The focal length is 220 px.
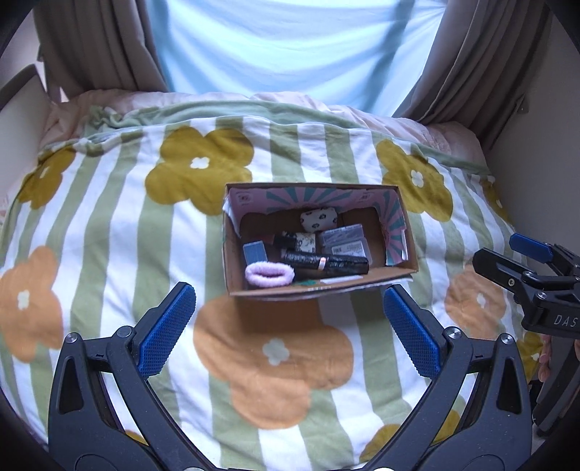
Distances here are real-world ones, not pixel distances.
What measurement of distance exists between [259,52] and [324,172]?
55.9 cm

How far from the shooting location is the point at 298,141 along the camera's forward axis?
51.8 centimetres

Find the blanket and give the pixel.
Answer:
(109, 236)

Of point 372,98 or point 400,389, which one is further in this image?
point 372,98

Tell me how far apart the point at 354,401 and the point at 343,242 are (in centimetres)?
31.0

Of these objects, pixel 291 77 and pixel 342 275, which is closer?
pixel 342 275

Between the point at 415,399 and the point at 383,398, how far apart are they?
79mm

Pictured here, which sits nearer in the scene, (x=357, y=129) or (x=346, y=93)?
(x=357, y=129)

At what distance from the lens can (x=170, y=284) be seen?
1.240 ft

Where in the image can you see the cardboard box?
(319,286)

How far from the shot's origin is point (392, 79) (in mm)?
747

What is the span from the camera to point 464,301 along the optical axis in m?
0.415

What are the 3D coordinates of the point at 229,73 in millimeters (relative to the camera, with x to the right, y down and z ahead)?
(-217, -570, 666)

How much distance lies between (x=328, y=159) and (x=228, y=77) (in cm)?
53.3

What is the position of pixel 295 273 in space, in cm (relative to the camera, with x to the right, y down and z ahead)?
(1.4, 8.4, 39.9)

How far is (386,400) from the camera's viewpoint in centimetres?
29.1

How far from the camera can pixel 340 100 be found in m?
0.866

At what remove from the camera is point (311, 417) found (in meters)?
0.269

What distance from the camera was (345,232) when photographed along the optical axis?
42.8cm
